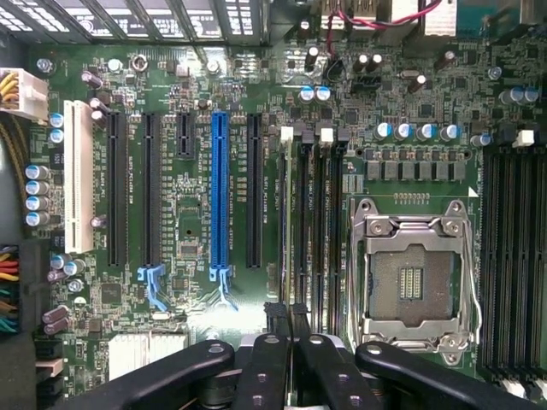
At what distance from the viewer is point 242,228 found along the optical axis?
0.671ft

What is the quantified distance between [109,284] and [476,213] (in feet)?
0.752

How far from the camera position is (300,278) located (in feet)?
0.669

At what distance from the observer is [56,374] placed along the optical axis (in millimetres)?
203

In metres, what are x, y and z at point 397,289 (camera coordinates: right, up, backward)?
(0.076, -0.049, -0.204)

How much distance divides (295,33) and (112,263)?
0.572 feet

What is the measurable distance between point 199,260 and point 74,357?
9.8cm

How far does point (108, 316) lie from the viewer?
0.205 m

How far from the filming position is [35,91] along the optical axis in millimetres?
185

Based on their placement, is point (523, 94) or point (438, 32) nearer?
point (438, 32)

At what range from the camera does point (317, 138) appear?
0.650 feet

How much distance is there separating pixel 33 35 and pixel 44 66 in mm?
16

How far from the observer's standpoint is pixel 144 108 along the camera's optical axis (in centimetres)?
20.1

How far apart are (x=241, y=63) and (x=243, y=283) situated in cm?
13.3

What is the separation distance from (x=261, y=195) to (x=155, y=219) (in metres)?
0.065

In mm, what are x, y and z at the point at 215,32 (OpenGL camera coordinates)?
(-32, 98, -186)

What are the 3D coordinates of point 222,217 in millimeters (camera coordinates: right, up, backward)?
(-29, -5, -197)

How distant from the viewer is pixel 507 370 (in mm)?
202

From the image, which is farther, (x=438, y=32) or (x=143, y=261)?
(x=143, y=261)

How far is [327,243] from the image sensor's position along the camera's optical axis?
20.4 cm

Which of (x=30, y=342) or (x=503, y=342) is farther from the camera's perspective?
(x=503, y=342)
